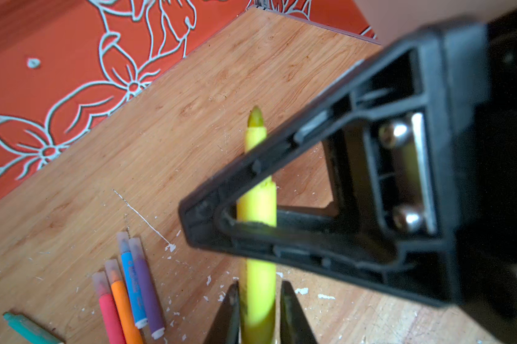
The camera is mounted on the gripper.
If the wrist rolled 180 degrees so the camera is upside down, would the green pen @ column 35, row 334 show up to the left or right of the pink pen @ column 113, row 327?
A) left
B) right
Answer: B)
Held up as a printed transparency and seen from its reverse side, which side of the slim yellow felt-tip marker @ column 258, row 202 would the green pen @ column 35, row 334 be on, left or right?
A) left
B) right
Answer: B)
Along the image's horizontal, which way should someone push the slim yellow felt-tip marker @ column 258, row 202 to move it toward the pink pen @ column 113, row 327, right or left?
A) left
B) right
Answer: A)
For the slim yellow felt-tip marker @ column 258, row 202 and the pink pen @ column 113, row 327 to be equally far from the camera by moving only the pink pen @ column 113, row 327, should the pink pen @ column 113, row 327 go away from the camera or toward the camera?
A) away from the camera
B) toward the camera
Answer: B)
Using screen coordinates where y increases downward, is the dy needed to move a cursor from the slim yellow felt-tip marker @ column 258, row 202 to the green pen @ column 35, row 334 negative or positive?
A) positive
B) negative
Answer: A)
